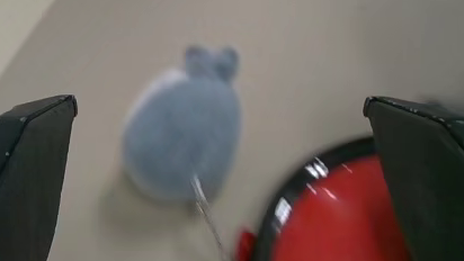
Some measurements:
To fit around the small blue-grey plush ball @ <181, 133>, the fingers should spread 3 inches.
